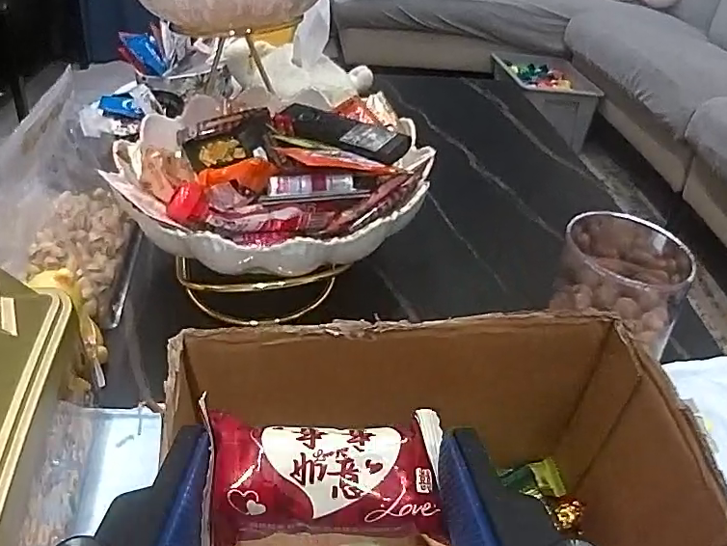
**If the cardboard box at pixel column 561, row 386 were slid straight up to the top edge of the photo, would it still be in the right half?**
Yes

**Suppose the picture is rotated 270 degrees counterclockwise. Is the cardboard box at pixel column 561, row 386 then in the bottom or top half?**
Bottom

